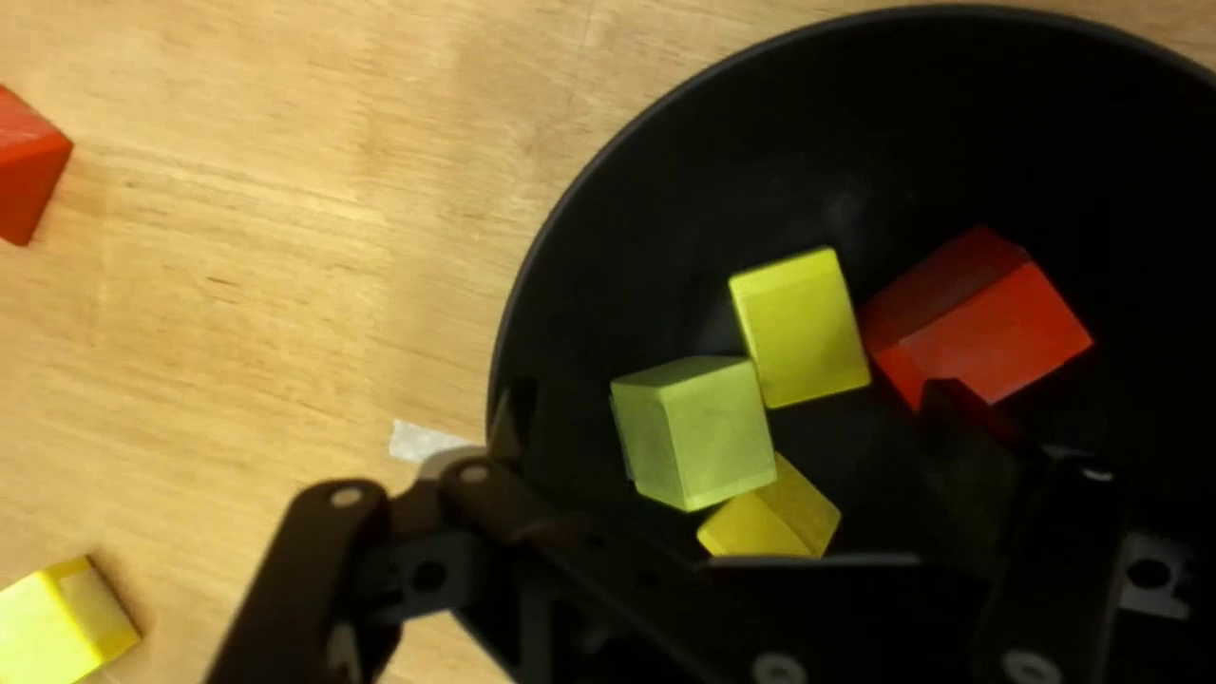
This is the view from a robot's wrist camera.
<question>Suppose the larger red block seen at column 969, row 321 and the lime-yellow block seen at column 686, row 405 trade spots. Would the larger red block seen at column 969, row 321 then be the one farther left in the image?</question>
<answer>yes</answer>
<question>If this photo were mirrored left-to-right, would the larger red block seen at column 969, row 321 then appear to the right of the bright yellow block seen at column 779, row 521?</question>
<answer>no</answer>
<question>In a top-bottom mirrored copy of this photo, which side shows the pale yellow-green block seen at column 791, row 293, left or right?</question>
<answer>right</answer>
